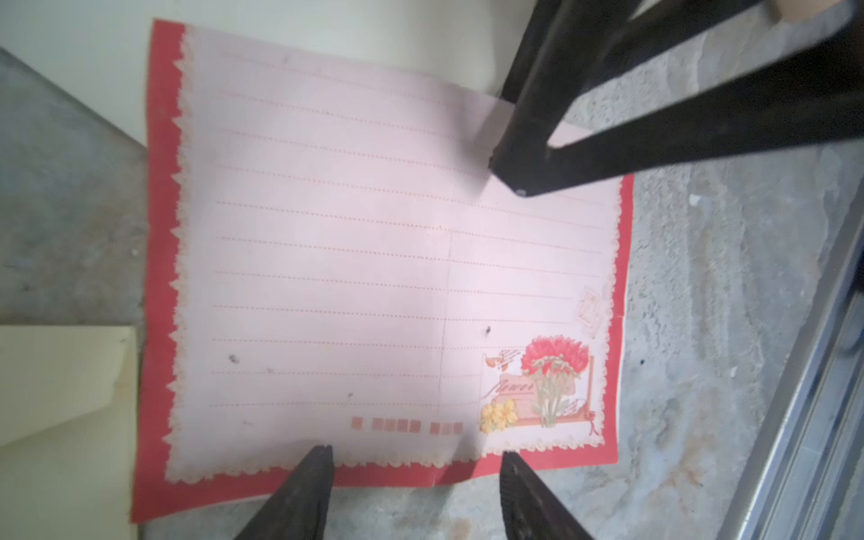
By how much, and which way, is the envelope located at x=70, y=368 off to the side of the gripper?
left: 8.7 centimeters
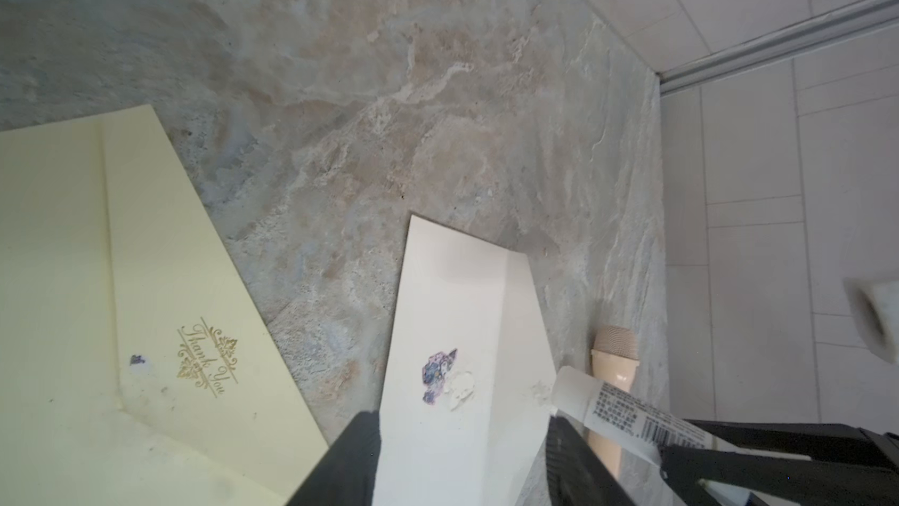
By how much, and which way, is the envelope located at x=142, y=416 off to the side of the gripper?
left: 13.8 centimeters
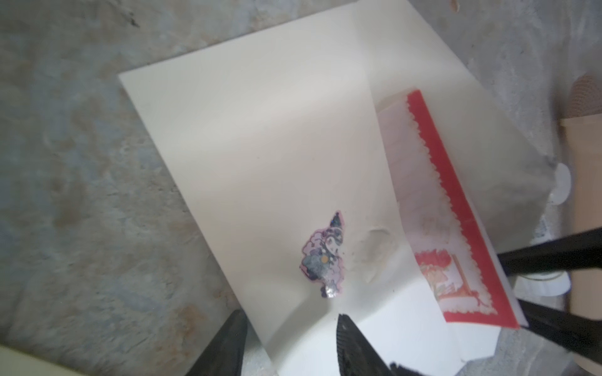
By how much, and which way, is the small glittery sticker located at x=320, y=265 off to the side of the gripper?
right: 1.6 centimeters
